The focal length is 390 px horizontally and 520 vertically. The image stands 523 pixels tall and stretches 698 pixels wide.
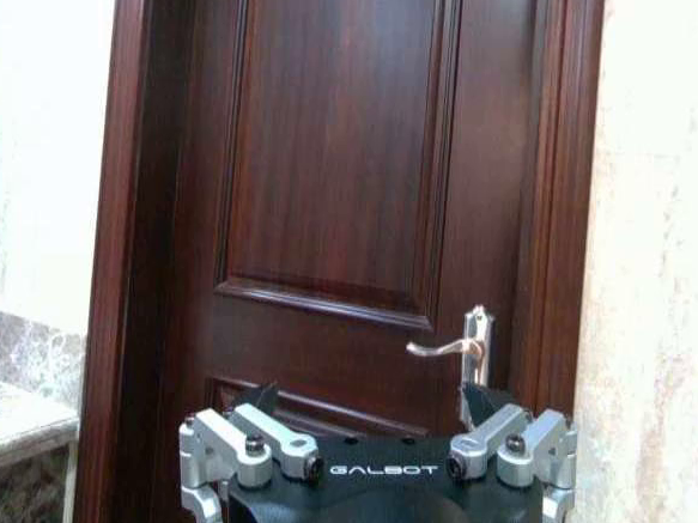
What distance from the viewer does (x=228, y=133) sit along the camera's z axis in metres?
0.793

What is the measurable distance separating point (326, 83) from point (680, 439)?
2.121ft

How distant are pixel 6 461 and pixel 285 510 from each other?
0.775m

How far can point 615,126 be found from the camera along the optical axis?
47.9 cm

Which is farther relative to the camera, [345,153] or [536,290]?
[345,153]

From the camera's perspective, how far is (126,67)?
2.409 ft

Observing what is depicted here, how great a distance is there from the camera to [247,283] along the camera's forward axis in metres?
0.765

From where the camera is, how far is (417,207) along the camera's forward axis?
0.652 m

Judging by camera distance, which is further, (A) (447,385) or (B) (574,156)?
(A) (447,385)

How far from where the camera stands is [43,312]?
80.0cm

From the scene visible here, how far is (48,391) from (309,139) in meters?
0.642

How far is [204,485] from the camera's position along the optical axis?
0.147m

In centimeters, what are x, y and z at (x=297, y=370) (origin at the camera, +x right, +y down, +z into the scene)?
(-9.4, 15.1, 71.9)

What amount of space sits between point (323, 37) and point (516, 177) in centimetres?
39.6

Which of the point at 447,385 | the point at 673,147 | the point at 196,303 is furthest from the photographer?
the point at 196,303

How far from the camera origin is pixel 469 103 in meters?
0.626

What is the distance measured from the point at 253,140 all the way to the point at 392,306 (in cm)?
37.0

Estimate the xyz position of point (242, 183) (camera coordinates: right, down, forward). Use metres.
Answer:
(-0.211, -0.116, 0.776)

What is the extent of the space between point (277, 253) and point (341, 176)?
0.166m

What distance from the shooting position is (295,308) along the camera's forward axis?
0.725 m

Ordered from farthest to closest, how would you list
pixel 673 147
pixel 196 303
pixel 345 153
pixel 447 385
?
pixel 196 303 → pixel 345 153 → pixel 447 385 → pixel 673 147

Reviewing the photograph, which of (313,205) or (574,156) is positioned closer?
(574,156)

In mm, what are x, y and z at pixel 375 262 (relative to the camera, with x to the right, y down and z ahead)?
(47, 2, 675)
